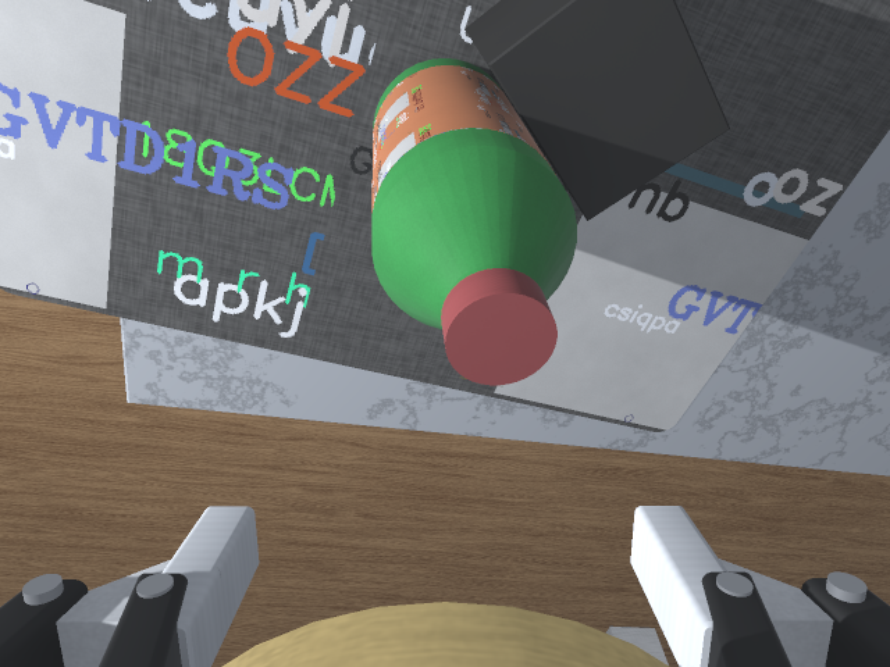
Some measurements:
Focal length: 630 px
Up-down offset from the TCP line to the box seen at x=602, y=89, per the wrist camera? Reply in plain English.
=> A correction of 8.9 cm up.
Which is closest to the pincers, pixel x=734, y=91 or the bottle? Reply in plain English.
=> That's the bottle.
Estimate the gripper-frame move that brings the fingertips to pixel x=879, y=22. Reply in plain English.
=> It needs 20.7 cm right, 12.7 cm up and 23.3 cm forward.
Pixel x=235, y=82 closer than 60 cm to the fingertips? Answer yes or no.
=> yes
